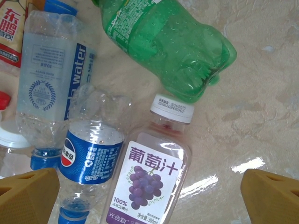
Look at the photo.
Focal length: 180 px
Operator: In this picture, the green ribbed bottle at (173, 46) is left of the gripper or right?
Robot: Right.
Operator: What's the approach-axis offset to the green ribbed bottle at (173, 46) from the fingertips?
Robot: 7.3 cm.
